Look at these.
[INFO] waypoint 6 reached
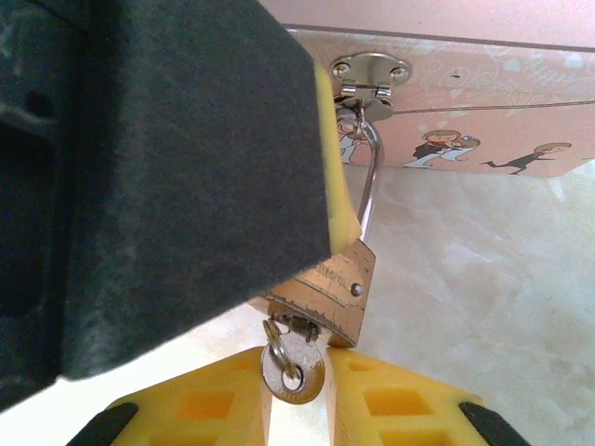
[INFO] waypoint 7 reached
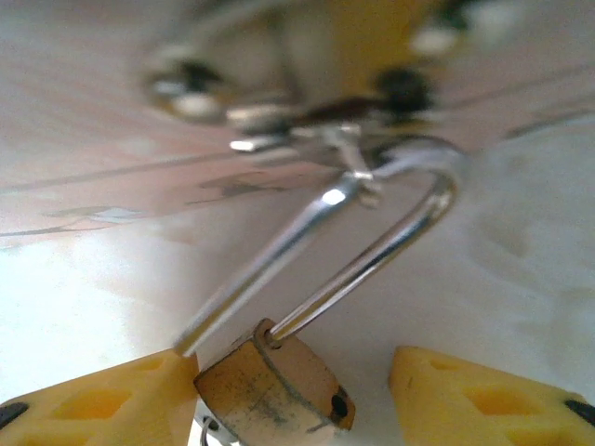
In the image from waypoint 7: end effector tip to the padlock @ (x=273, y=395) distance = 16 mm
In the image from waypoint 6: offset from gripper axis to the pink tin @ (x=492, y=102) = right: 63 mm / up: 58 mm
